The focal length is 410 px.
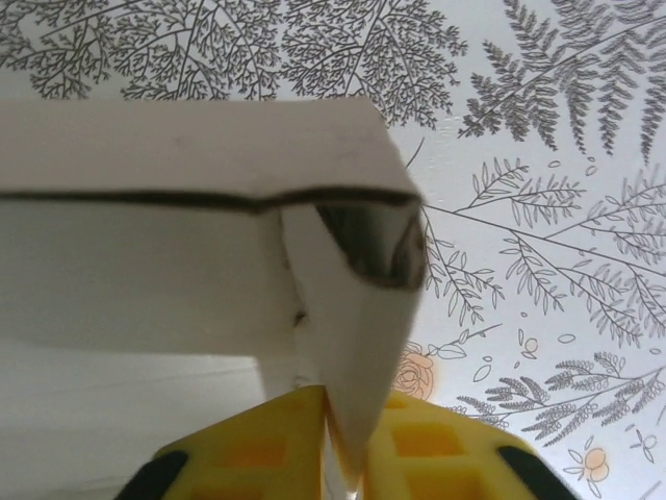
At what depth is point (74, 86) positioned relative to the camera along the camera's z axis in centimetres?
11.8

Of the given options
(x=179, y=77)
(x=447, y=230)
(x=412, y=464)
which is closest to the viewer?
(x=412, y=464)

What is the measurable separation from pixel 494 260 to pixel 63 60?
0.512ft

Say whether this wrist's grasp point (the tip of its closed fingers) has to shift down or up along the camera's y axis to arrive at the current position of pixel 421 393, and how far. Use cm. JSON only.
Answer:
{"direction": "down", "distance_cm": 2.0}

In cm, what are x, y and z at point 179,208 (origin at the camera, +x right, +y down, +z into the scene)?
(-4.3, -1.1, 11.1)

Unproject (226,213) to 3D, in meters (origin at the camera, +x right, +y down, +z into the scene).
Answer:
(-0.031, -0.010, 0.114)

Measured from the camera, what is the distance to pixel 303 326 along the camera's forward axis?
12.9 cm

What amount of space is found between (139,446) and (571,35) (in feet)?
0.690

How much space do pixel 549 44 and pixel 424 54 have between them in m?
0.050

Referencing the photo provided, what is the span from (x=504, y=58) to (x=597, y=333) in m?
0.118

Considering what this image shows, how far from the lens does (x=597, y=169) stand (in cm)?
15.8

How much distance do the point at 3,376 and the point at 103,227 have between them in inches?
2.23

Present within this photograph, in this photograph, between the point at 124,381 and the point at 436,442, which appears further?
the point at 124,381

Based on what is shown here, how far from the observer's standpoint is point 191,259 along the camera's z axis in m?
0.117

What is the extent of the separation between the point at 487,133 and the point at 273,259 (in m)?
0.090

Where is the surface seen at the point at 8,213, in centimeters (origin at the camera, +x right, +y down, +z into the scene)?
(-8.5, -1.0, 10.5)

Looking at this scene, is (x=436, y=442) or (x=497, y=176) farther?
(x=497, y=176)

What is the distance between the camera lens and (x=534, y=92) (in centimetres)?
14.8

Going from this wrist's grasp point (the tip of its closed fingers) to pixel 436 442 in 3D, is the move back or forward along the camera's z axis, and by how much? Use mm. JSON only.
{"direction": "back", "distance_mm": 21}

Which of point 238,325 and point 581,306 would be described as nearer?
point 238,325

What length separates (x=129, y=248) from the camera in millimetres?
112

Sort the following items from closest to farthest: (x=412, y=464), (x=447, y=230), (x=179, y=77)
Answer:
(x=412, y=464)
(x=179, y=77)
(x=447, y=230)

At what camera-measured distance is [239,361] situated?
0.131 m

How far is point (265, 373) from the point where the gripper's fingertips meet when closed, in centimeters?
4.8

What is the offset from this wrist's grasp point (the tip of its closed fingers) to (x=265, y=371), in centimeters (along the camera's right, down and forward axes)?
(-2.4, 0.4, 4.1)

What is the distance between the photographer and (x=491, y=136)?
0.147m

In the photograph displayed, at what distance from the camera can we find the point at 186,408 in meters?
0.133
